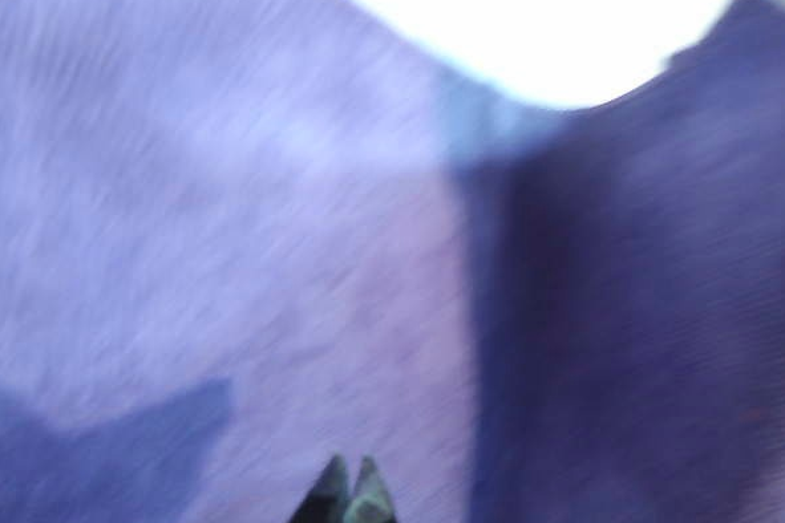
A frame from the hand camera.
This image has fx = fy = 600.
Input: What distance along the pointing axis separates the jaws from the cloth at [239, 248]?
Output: 5.4cm forward.
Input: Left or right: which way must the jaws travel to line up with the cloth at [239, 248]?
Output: From what I can see, left.
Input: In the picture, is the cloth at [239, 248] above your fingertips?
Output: Yes.
